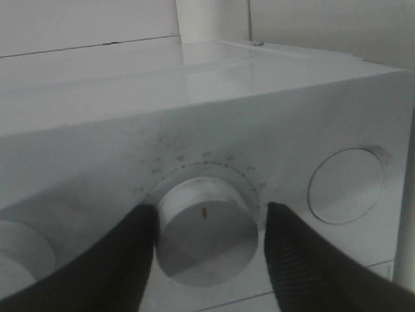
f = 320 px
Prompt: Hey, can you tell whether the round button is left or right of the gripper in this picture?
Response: right

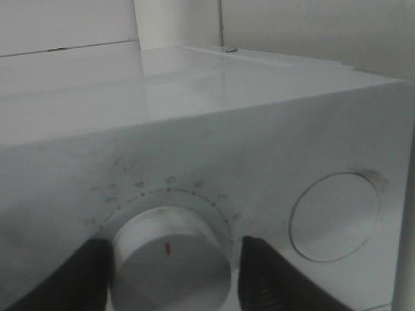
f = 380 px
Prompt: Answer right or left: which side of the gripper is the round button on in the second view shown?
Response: right

